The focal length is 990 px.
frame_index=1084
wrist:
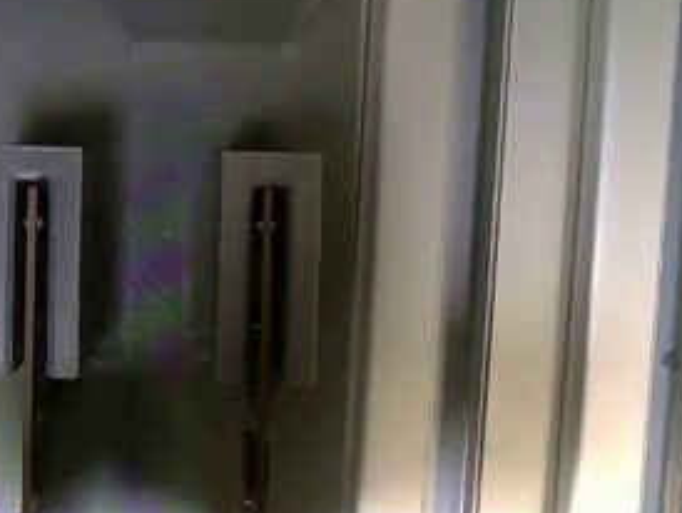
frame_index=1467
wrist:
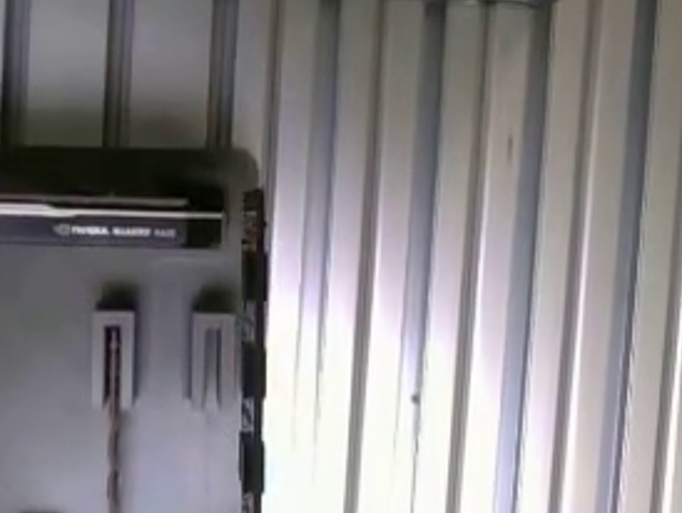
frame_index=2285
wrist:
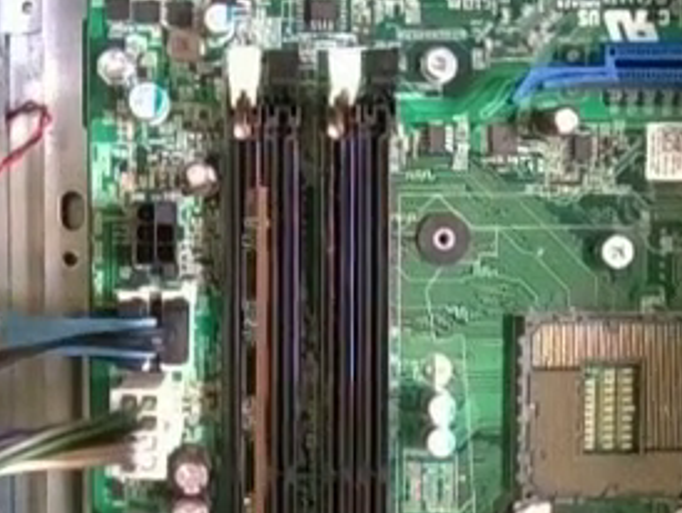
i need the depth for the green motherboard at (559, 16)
231 mm
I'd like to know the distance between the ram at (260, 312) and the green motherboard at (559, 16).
94 mm
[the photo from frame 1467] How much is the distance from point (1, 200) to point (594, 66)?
229 mm
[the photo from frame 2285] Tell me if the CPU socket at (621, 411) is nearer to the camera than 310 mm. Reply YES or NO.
YES
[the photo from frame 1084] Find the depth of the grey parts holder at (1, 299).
156 mm
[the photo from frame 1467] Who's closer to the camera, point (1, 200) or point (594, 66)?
point (1, 200)
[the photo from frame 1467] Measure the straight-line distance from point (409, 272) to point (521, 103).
76 mm
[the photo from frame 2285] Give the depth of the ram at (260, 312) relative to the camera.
217 mm
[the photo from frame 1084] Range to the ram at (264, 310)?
165 mm
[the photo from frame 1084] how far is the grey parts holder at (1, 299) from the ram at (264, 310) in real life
44 mm
